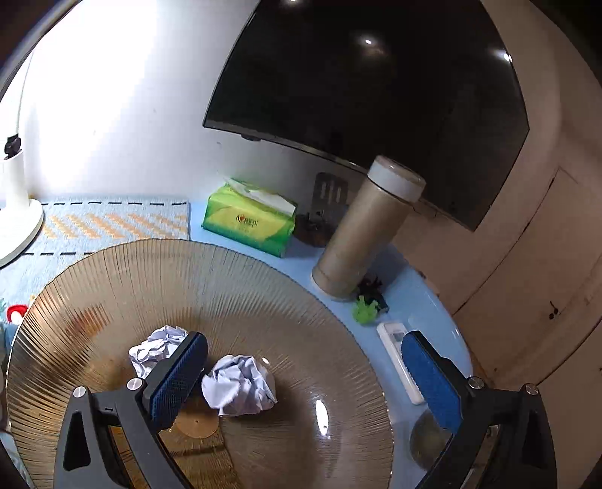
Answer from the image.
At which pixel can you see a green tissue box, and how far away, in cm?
column 248, row 222, 30.6 cm
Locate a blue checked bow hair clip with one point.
blue checked bow hair clip not visible
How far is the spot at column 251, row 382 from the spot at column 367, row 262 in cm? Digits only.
19.7
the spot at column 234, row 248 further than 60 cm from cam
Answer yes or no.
no
